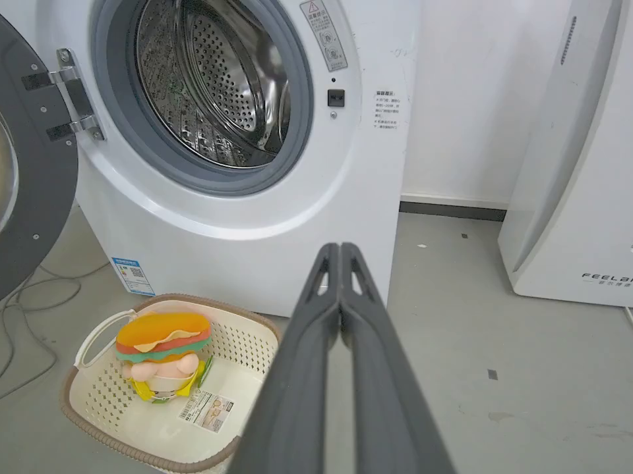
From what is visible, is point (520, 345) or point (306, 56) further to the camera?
point (520, 345)

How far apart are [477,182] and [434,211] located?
15.2cm

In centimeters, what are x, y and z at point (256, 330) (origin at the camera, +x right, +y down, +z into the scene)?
(-10.4, 16.3, 56.9)

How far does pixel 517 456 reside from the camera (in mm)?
487

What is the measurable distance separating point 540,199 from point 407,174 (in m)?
0.394

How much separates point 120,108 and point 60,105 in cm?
8.0

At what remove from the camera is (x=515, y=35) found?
70.8cm

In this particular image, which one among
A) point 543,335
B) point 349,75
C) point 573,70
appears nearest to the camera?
point 349,75

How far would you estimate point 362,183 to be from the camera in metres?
0.468

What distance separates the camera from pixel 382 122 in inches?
16.13

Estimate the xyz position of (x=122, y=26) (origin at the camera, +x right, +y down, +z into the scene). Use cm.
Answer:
(-27.9, -30.4, 46.7)

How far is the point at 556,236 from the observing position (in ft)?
2.004

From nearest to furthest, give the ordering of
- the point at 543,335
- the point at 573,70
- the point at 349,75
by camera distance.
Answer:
the point at 349,75 < the point at 573,70 < the point at 543,335

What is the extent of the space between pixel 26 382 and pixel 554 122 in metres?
1.127

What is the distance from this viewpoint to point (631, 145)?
1.555 ft

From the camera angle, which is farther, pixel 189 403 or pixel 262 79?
pixel 262 79

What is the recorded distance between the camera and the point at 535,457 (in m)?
0.484

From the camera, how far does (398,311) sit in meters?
0.736

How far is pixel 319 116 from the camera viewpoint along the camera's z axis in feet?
1.465

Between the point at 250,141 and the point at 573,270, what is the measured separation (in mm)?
827

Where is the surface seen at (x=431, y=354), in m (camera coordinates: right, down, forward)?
(0.234, 0.240, 0.648)

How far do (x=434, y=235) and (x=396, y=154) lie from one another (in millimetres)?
598

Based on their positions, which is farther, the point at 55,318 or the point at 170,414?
the point at 55,318
